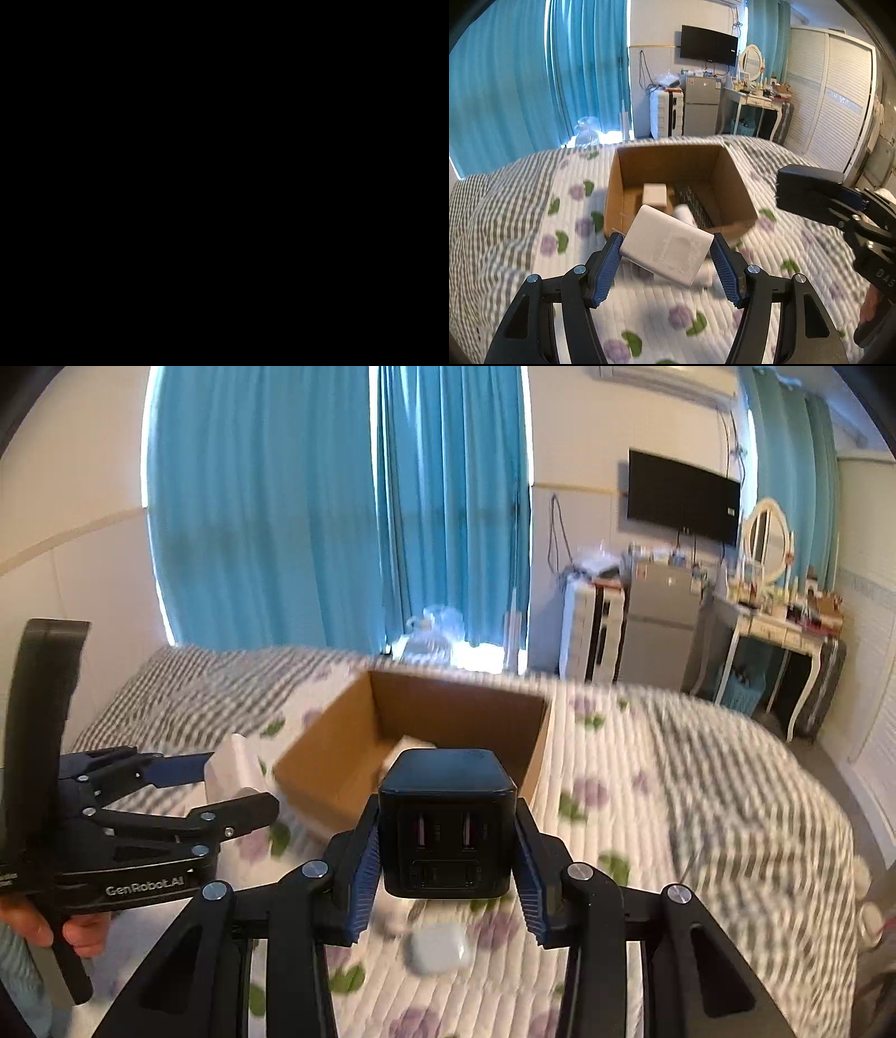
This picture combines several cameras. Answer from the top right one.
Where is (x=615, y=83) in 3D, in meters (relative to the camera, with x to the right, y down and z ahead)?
(-0.603, -1.270, 1.677)

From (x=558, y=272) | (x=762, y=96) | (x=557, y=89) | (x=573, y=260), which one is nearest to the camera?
(x=558, y=272)

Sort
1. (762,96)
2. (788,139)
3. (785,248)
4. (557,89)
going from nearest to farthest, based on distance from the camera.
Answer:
(785,248)
(557,89)
(762,96)
(788,139)

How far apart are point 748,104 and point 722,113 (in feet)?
1.431

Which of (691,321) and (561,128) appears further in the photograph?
(561,128)

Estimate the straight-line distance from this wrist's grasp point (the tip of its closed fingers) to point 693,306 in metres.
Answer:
0.201

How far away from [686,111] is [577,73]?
4.435ft

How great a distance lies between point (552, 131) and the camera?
1.524 meters

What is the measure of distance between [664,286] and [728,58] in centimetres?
231.5

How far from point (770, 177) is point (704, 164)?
23.1 centimetres

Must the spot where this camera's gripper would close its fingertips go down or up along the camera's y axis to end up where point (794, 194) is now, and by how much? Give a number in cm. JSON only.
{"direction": "up", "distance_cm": 3.2}

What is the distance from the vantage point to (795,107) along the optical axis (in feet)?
5.453

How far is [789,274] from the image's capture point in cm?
23.9

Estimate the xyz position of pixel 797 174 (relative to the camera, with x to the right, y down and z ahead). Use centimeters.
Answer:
(10.7, -1.4, 11.0)

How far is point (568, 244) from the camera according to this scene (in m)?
0.265

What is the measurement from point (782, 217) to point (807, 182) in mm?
287

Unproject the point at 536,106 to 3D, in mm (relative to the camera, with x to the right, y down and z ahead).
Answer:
(-1208, -790, 1099)

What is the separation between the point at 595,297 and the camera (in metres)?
0.063

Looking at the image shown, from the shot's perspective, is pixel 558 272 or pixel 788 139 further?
pixel 788 139

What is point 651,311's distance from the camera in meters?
0.230

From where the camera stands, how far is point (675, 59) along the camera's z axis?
1.535 m

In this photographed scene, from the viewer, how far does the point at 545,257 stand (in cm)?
22.0

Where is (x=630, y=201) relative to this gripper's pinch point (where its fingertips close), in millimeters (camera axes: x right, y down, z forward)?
(-77, -14, 231)

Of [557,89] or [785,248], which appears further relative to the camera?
[557,89]

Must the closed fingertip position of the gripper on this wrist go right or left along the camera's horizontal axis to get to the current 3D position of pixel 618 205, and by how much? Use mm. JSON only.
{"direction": "left", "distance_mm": 86}

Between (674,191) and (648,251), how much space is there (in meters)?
0.283

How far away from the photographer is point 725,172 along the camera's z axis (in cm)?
33.4
